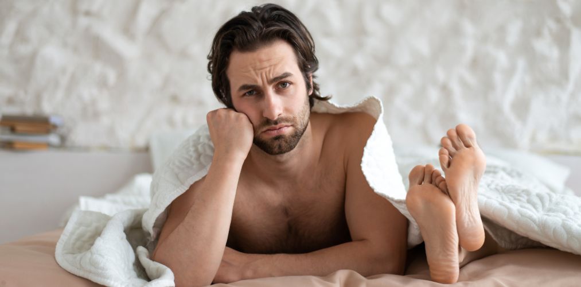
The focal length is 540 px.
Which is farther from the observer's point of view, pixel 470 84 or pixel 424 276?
pixel 470 84

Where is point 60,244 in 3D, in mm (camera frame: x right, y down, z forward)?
(-550, 242, 1298)

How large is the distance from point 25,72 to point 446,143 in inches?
97.7

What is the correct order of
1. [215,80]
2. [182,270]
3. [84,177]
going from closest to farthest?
[182,270] → [215,80] → [84,177]

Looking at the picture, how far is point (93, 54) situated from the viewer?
2.91m

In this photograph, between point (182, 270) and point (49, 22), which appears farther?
point (49, 22)

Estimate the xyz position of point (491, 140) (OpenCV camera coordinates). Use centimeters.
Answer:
(106, -2, 286)

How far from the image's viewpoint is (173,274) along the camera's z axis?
1.18m

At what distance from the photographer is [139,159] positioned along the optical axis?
112 inches

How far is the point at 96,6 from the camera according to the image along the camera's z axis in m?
2.89

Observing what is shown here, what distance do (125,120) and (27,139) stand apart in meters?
0.49

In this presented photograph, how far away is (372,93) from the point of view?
2.90 metres

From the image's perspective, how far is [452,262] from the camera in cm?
113

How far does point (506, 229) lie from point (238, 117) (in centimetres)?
72

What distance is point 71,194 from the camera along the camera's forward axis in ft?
9.14

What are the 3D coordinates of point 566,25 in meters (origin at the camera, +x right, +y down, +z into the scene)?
(1.43, -0.61, 2.81)

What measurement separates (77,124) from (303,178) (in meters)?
1.82

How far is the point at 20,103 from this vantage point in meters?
2.90

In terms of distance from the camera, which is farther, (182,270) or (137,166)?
(137,166)

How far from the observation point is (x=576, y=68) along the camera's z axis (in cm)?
281

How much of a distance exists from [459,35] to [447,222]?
196 centimetres

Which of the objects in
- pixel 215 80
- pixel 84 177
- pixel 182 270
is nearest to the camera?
pixel 182 270

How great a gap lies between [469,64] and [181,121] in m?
1.56
